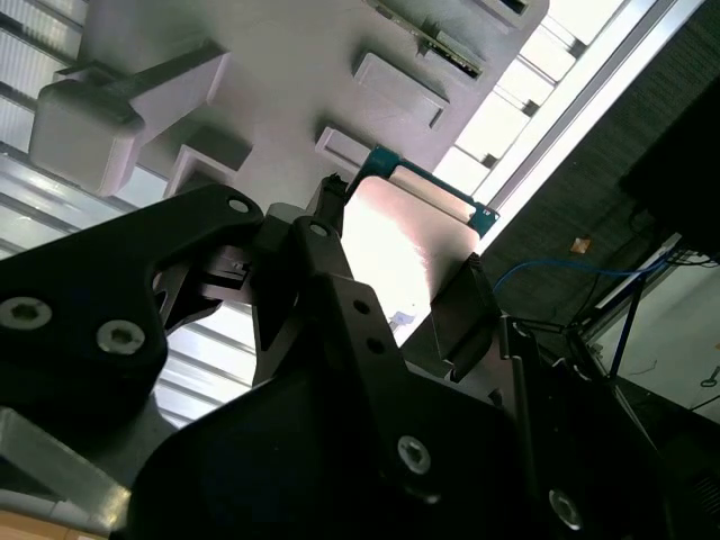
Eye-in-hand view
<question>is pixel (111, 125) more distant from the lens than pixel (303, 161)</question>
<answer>no</answer>
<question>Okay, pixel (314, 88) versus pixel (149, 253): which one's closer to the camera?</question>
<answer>Pixel (149, 253) is closer to the camera.</answer>
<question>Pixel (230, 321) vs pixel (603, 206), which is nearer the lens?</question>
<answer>I'd say pixel (230, 321).</answer>
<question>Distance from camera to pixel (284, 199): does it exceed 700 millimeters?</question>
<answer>no</answer>
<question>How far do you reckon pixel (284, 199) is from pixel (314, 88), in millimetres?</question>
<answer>My estimate is 76 millimeters.</answer>
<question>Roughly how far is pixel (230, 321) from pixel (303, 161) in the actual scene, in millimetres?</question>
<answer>That's roughly 155 millimeters.</answer>
